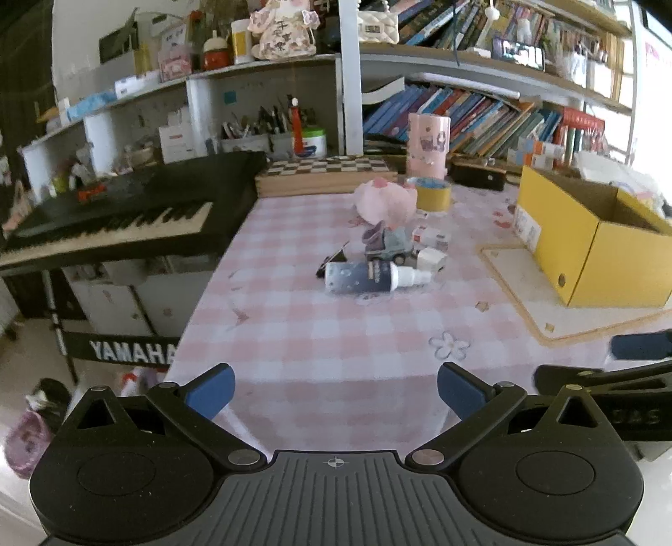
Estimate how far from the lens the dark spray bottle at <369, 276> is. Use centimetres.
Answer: Around 33 centimetres.
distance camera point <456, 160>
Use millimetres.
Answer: That's 649 millimetres.
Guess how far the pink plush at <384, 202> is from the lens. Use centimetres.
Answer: Estimated at 43 centimetres.
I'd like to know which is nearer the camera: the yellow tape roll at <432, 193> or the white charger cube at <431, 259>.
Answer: The white charger cube, it seems.
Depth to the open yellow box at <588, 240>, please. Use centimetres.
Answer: It's about 26 centimetres away.
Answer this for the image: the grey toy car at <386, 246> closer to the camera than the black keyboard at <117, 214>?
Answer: Yes.
